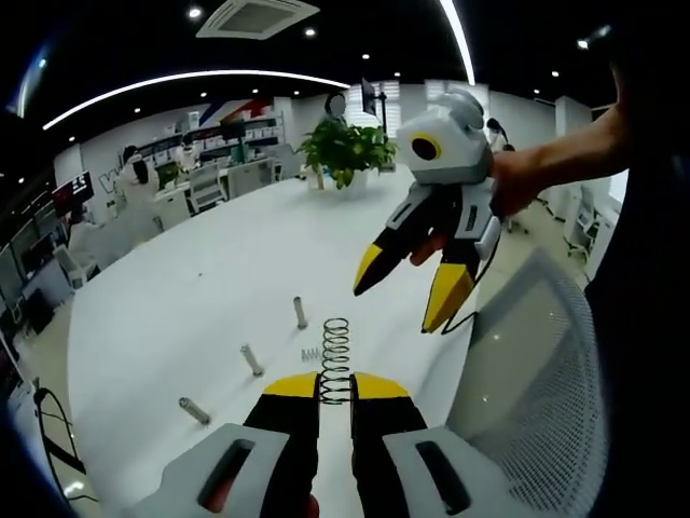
Q1. What is the distance between the camera and point 231,205, in centimeters? A rough figure will do. Say it as you would aloud.
A1. one hundred five centimetres

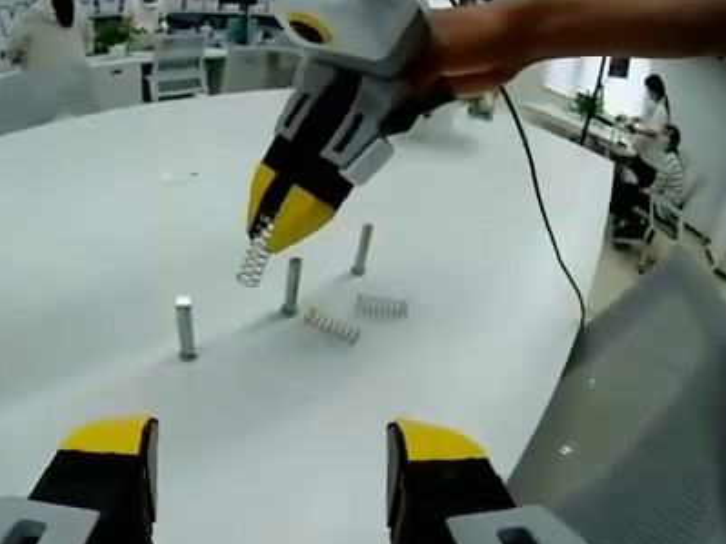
Q2. What is the distance between the camera and point 8,488, in centimeters? A rough figure will do. Say it as you would aloud.
A2. fourteen centimetres

